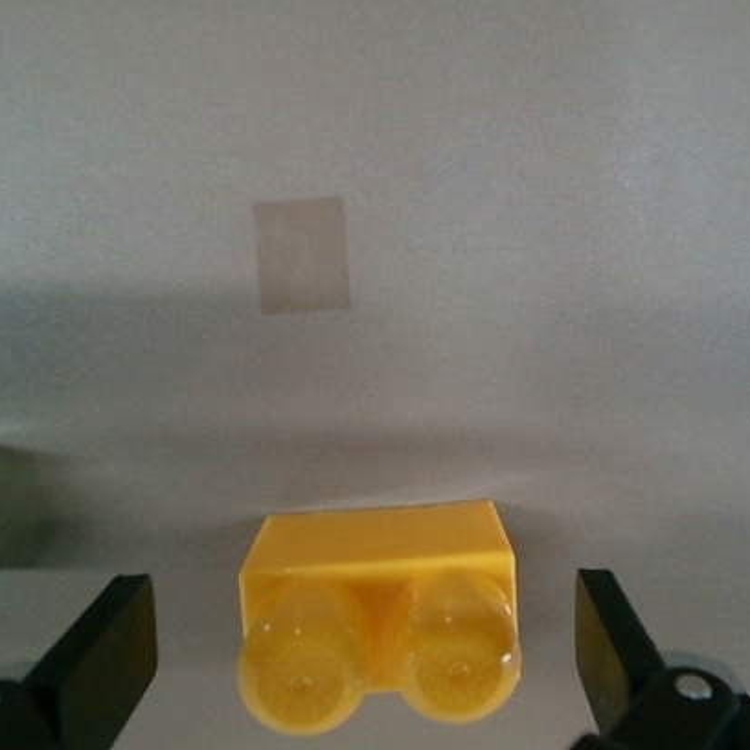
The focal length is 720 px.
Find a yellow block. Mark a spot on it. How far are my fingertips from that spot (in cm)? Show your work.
Where the fingertips would meet: at (369, 586), depth ≈ 16.4 cm
Yellow block: at (374, 598), depth ≈ 15.8 cm
Forward = object depth − fingertip depth = 15.8 − 16.4 = -0.6 cm
Right of the fingertips ≈ 0.1 cm
Down from the fingertips ≈ 0.0 cm
Distance = √(forward² + right² + down²) = √((-0.6)² + 0.1² + 0.0²) = 0.6 cm
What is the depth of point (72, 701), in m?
0.12
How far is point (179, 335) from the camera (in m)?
0.19
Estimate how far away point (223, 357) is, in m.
0.19
